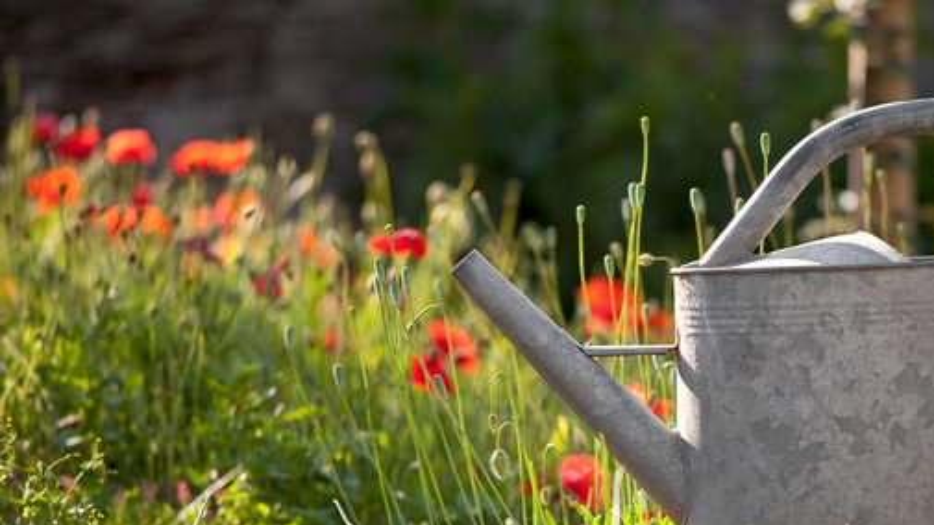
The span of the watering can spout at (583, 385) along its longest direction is 0.26 meters.
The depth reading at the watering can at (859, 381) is 1.43 meters.
